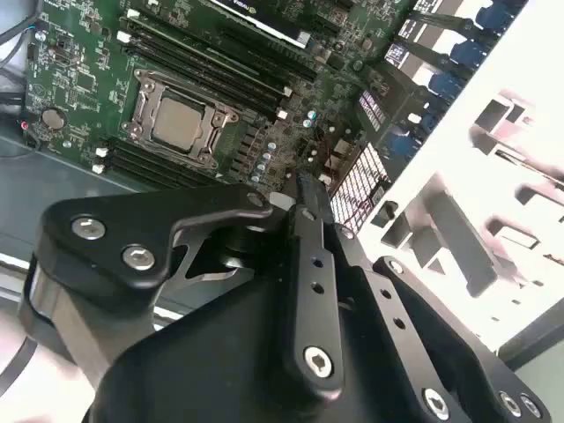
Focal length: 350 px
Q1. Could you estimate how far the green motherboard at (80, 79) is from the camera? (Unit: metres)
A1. 0.324 m.

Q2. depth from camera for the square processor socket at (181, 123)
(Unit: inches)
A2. 13.2 in.

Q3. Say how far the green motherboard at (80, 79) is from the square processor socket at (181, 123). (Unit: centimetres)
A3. 10.0 cm.

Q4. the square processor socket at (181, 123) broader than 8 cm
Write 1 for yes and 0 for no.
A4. 0

